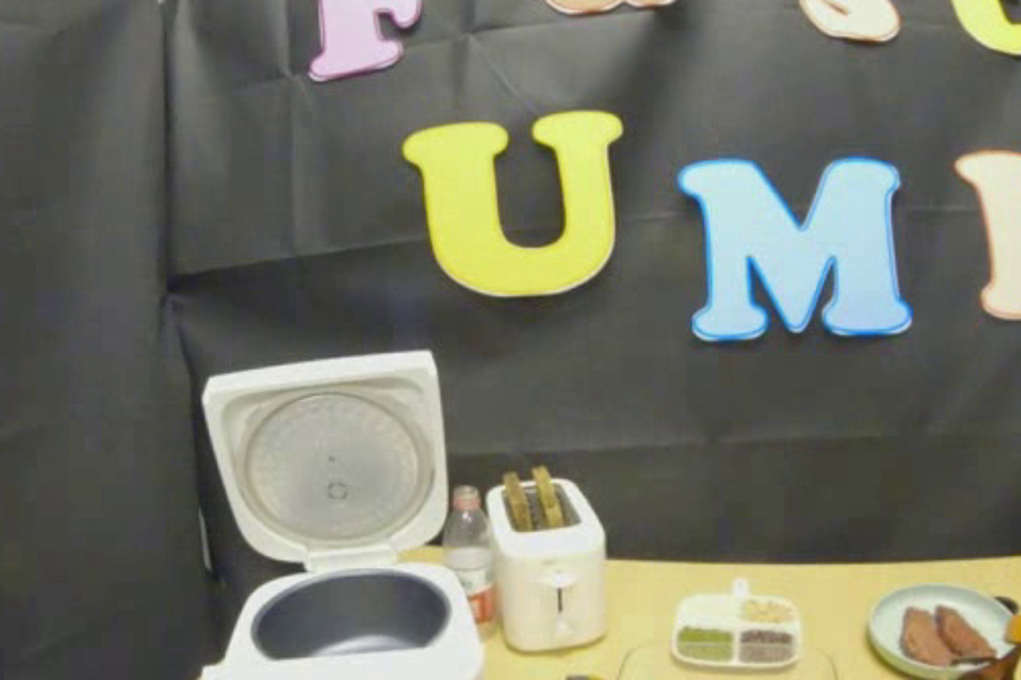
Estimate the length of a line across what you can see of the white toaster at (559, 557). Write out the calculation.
Physical size ≈ 14.3 cm
Edge pixels: (492, 568), (606, 551)
Size in the image = √((606 − 492)² + (568 − 551)²) = 115 px
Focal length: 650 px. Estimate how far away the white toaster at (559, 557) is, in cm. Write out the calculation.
Distance from the camera = focal length × physical size / size in the image = 650 × 14.3 / 115 = 80.8 cm
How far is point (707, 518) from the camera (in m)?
1.017
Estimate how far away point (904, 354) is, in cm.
83.8
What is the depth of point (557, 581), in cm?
75.8
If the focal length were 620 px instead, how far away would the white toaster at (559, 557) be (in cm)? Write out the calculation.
Distance from the camera = focal length × physical size / size in the image = 620 × 14.3 / 115 = 77.1 cm
